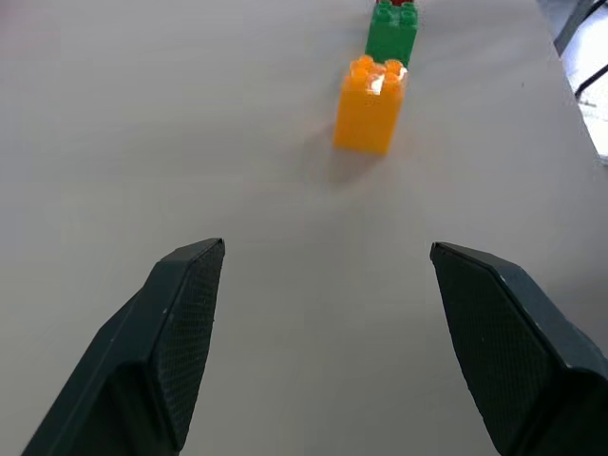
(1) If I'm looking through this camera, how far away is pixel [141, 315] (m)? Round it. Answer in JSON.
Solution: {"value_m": 0.06}
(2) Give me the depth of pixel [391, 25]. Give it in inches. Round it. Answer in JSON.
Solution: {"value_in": 10}
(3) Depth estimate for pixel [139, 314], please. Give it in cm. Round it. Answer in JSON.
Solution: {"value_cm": 6}
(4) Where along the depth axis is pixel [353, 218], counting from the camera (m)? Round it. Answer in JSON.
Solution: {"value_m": 0.18}
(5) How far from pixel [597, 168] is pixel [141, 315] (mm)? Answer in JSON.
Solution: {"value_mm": 240}
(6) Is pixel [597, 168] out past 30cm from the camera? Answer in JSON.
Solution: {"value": false}
